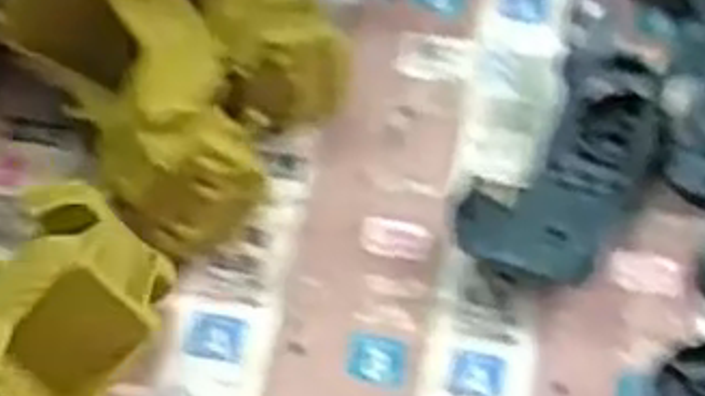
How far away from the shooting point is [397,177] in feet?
1.826

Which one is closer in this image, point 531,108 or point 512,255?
point 512,255

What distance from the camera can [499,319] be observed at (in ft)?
1.695

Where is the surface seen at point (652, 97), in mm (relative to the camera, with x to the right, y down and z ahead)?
(116, -39, 551)

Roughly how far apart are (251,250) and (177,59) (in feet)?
0.254

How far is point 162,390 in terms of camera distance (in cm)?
49.7

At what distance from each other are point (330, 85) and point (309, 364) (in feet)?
0.385

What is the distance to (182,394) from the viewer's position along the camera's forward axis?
0.496 metres

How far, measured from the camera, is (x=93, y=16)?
525mm

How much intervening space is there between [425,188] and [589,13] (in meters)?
0.099

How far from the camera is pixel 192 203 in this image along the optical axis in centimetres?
50.1

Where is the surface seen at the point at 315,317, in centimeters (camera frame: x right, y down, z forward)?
(-1.4, 4.4, 51.8)

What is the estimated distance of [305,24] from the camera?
0.543m

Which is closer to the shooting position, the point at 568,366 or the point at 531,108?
the point at 568,366

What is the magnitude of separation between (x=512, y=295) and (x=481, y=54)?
0.384 feet

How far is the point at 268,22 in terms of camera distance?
540mm

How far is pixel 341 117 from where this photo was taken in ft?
1.903

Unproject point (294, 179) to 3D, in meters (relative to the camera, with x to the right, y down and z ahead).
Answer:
(-0.023, -0.007, 0.555)

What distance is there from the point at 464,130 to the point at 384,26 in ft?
0.235
